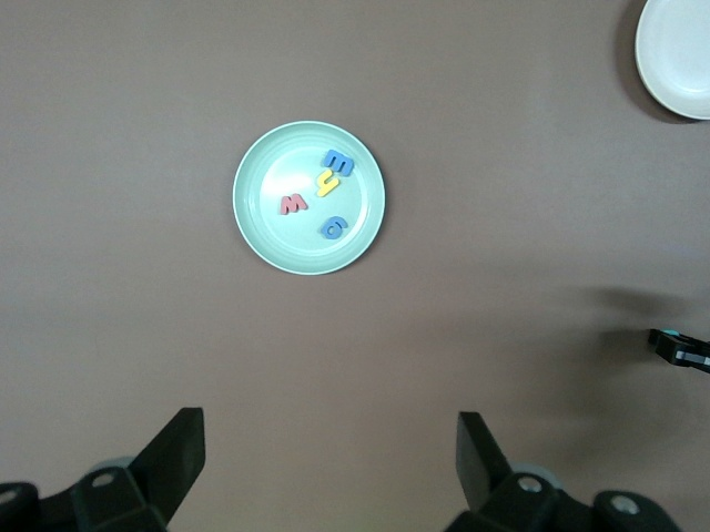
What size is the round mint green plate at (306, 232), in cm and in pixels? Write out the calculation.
Physical size ≈ 20.0 cm
Edges: (308, 121), (308, 274)
Size in the image = 274 - 121 = 153 px
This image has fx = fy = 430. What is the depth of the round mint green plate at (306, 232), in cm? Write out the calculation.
Distance from the camera = focal length × physical size / size in the image = 430 × 20.0 / 153 = 56.2 cm
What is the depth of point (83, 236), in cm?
59.8
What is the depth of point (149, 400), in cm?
63.1
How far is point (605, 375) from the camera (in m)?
0.618
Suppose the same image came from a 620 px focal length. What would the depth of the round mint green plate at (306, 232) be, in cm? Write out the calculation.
Distance from the camera = focal length × physical size / size in the image = 620 × 20.0 / 153 = 81.0 cm
